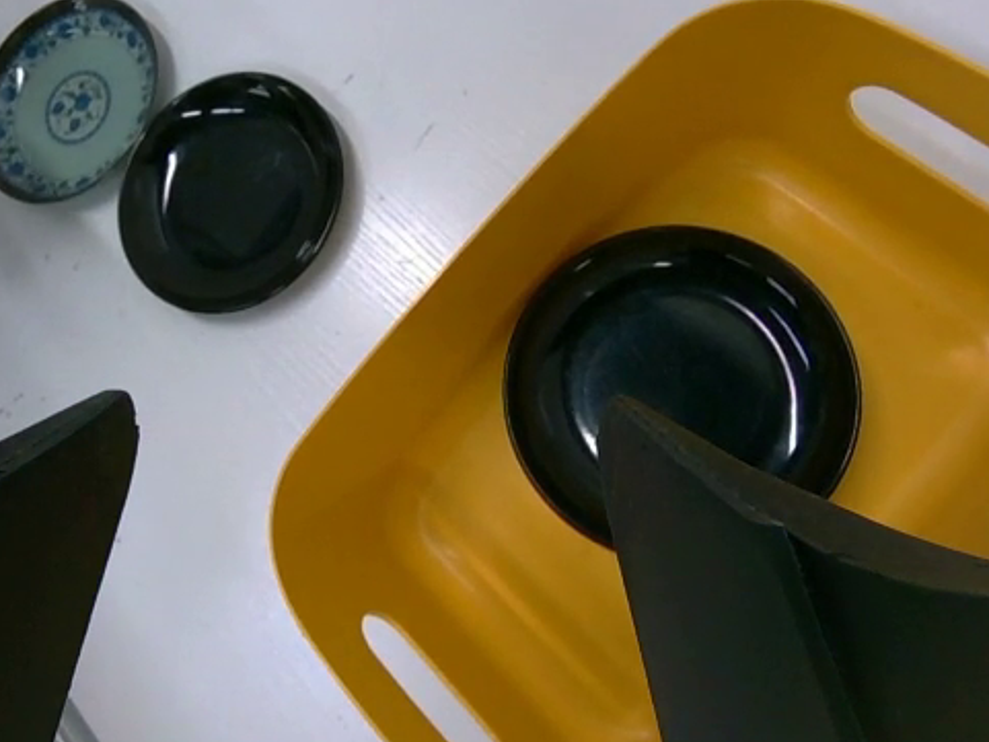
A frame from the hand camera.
Looking through the camera, the yellow bin seen at (410,518) is about 41 cm away.
Along where the gripper points, the separation between its tips and the black plate seen at (689,321) is 15 cm.
I need to move sideways to line up with the black plate seen at (689,321), and the move is 14 cm to the right.
